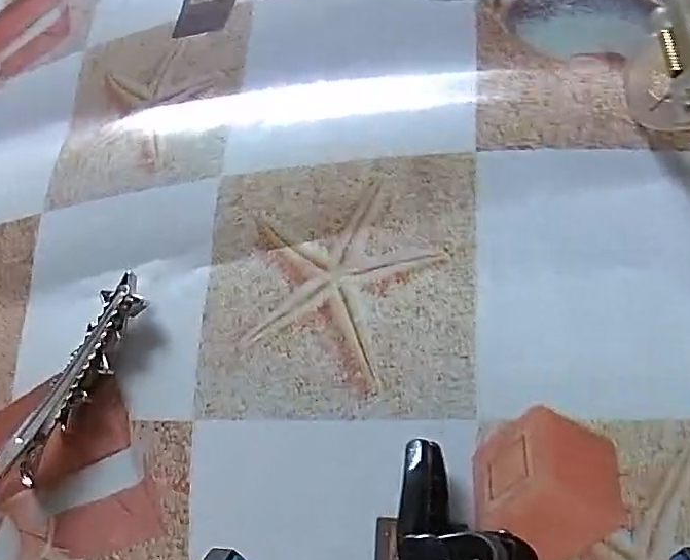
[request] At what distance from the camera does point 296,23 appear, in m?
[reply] Estimated at 0.177 m.
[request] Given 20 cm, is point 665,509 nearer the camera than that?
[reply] yes
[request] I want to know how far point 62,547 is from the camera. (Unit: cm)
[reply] I'd say 14.7 cm.
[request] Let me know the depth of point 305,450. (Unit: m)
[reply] 0.135 m, roughly.
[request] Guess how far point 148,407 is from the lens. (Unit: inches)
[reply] It's 5.9 in away.
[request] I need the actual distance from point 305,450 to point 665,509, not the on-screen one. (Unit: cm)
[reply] Straight line: 7.7 cm.
